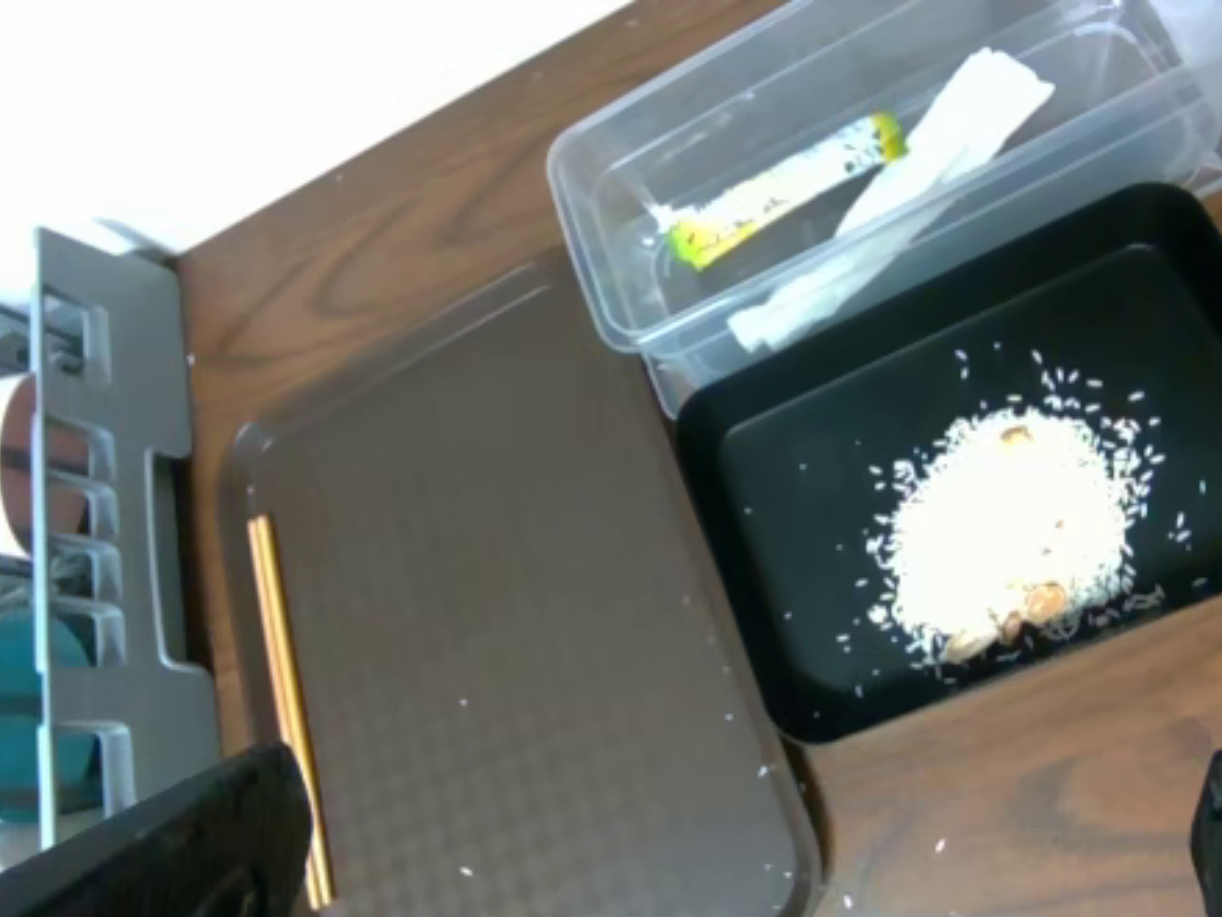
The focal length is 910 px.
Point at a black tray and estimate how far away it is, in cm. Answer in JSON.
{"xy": [1115, 293], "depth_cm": 44.5}
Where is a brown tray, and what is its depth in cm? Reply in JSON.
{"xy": [576, 857], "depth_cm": 46.0}
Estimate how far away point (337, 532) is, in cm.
55.9
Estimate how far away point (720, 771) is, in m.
0.446
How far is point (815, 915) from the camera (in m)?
0.418
